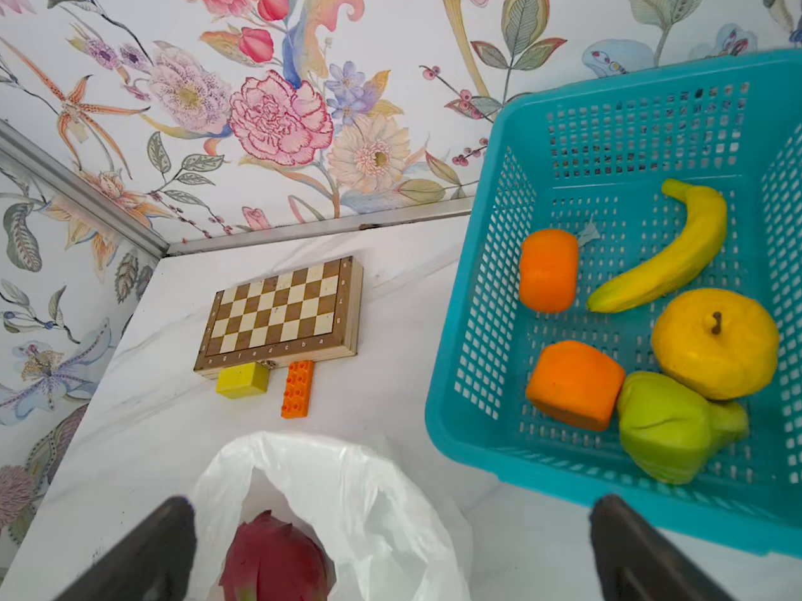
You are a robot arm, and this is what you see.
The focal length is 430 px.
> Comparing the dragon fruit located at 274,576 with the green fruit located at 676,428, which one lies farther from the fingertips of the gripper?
dragon fruit
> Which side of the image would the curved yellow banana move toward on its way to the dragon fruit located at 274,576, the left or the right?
left
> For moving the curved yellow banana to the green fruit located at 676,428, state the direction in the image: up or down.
down
